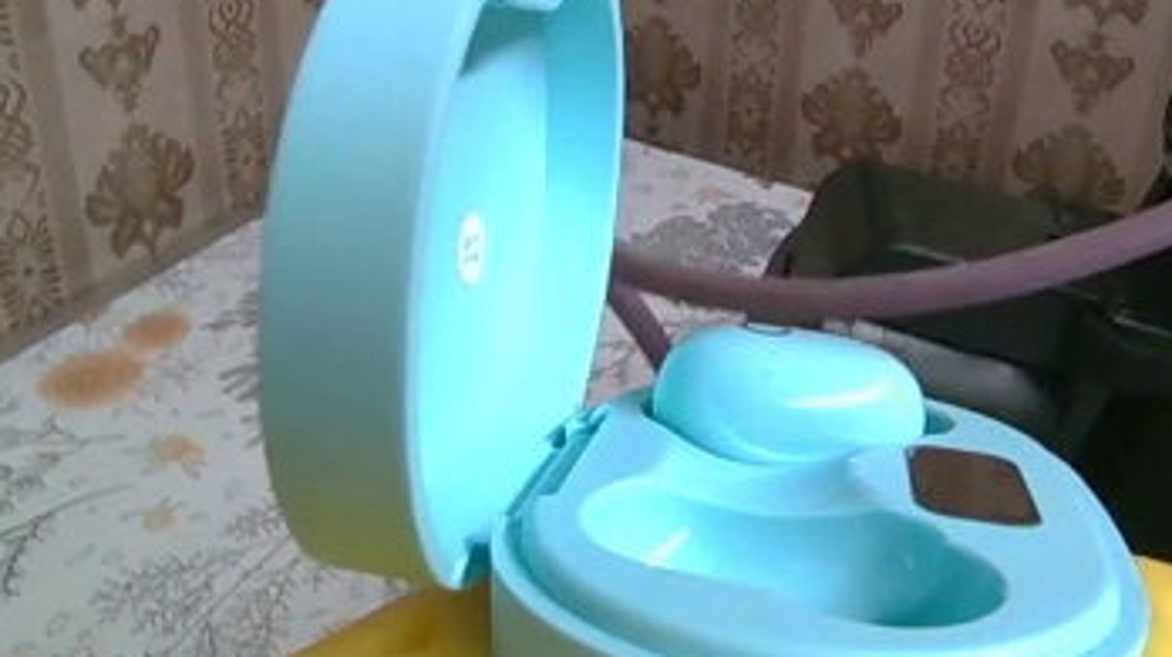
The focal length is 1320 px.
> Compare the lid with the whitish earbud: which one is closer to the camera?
the lid
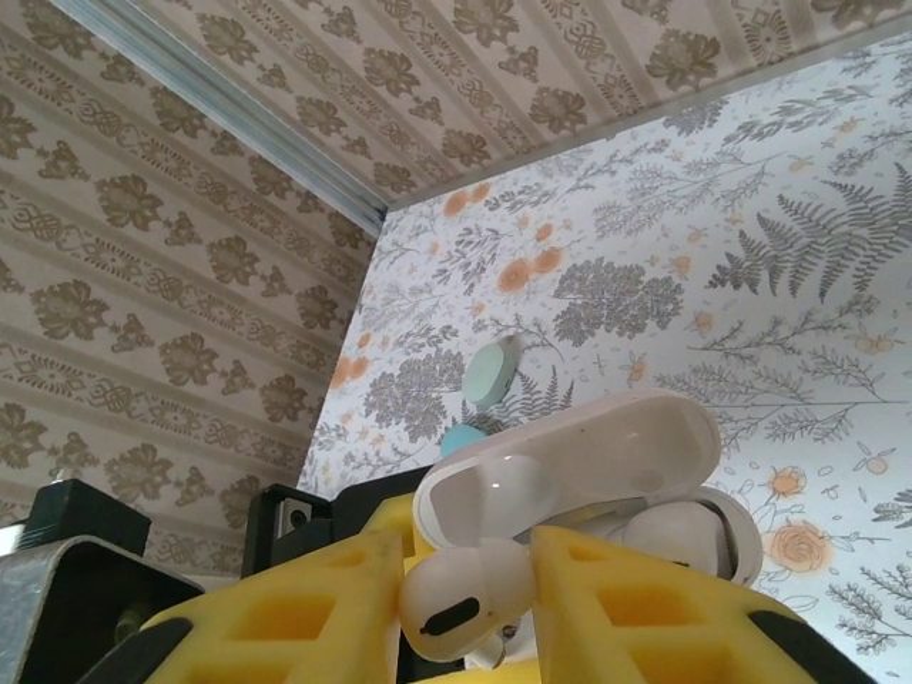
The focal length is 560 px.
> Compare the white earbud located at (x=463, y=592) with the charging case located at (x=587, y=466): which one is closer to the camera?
the white earbud
